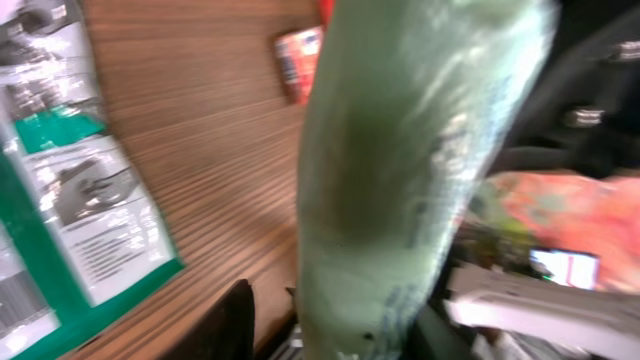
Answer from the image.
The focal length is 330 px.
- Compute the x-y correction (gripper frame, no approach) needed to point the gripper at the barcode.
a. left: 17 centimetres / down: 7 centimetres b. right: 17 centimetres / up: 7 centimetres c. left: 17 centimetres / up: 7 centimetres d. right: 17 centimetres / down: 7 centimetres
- a
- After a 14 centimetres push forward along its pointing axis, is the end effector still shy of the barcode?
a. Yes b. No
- b
